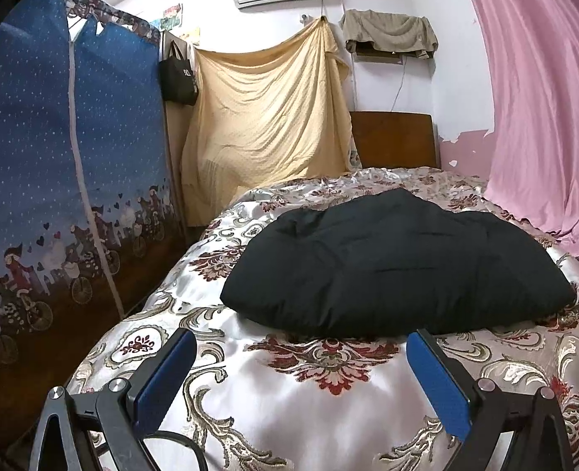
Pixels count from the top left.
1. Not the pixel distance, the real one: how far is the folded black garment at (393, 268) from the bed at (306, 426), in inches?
7.7 in
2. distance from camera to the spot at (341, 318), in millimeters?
253 mm
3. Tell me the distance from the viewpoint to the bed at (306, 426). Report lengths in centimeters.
11.8 cm
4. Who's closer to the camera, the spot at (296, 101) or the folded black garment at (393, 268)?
the folded black garment at (393, 268)
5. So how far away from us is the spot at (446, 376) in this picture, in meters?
0.067 m
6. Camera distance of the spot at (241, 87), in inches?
63.9 in
